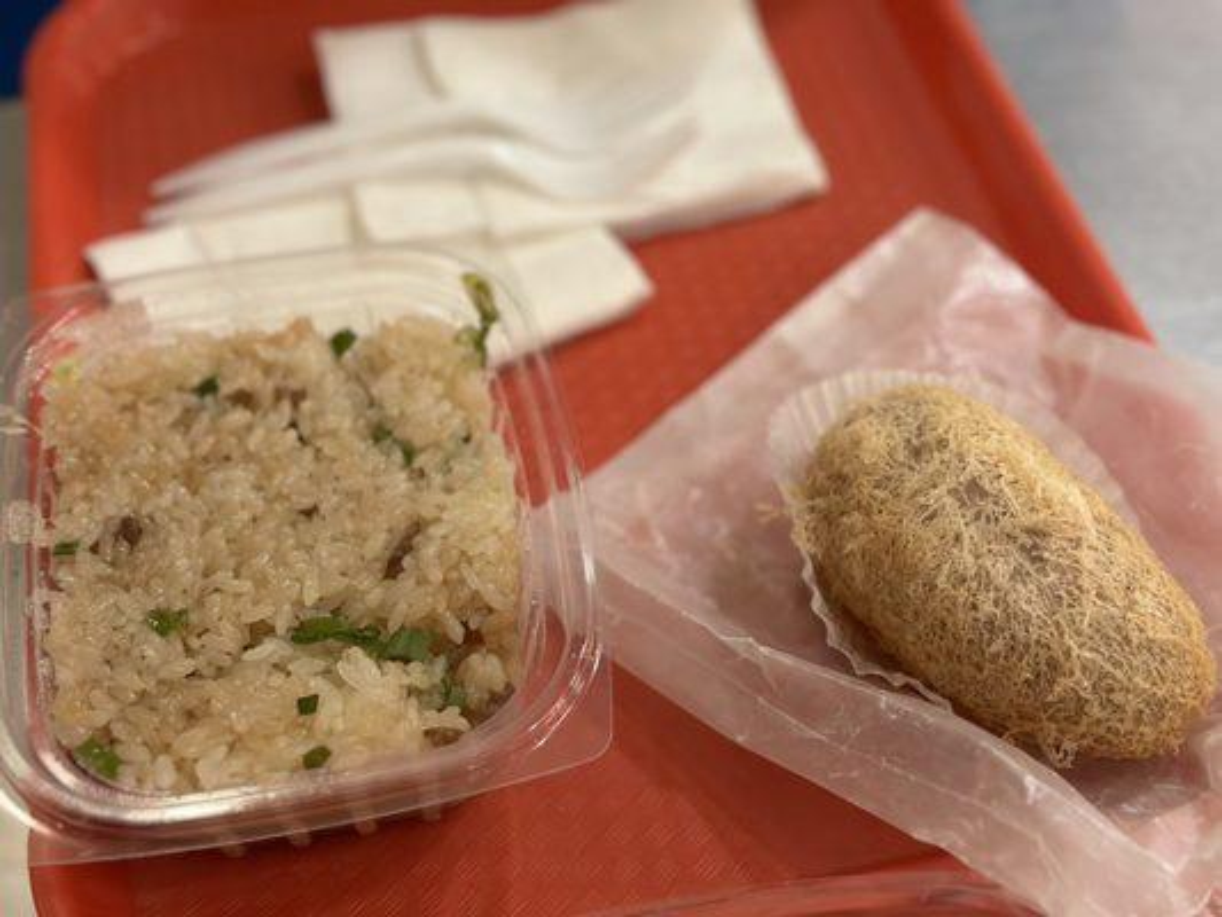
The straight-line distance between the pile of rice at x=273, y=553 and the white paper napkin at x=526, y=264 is 5 in.
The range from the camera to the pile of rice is 15 in.
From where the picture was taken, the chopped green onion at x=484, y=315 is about 16 in away.
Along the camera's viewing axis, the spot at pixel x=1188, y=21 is 23 in out.
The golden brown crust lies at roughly 14 in from the camera.
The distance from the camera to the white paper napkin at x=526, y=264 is 19 in.
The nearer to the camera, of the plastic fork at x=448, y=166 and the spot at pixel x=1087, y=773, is the spot at pixel x=1087, y=773.
